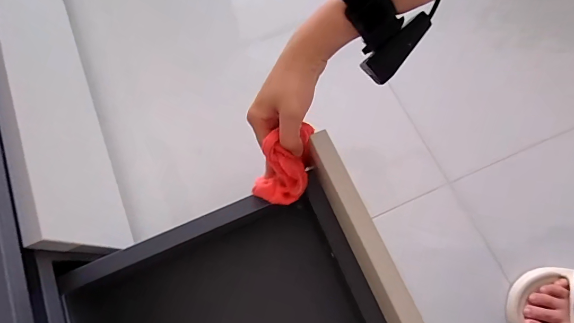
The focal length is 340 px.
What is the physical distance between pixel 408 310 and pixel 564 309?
30.4 centimetres

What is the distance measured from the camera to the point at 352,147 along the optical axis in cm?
61.6

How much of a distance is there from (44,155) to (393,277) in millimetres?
571

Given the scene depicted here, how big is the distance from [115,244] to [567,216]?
35.72 inches

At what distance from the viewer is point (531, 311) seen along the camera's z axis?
1.489ft

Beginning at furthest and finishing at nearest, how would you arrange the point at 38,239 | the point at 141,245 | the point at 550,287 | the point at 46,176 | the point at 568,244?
the point at 568,244 → the point at 46,176 → the point at 550,287 → the point at 141,245 → the point at 38,239

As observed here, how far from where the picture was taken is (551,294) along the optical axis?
452mm

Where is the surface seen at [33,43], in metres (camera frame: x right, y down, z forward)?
(-0.400, -0.186, 0.539)

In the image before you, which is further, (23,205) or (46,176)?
(46,176)

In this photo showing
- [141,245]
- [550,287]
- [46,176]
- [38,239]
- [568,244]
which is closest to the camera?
[38,239]

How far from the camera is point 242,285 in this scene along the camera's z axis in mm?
498

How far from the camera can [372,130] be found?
0.60m

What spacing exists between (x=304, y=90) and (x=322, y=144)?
53mm

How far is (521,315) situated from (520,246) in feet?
1.19

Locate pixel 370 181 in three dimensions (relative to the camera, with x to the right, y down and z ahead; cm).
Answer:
(15.2, 3.6, 61.9)

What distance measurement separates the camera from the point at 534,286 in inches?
18.19

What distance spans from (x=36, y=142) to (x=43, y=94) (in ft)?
0.26

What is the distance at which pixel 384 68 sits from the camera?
325mm

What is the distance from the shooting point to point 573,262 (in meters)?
0.72

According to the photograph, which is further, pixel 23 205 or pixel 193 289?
pixel 193 289

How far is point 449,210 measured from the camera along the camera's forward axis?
2.553 feet

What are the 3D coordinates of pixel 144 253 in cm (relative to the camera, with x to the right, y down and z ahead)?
(-14.6, 9.4, 35.0)

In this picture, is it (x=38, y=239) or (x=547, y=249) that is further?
(x=547, y=249)
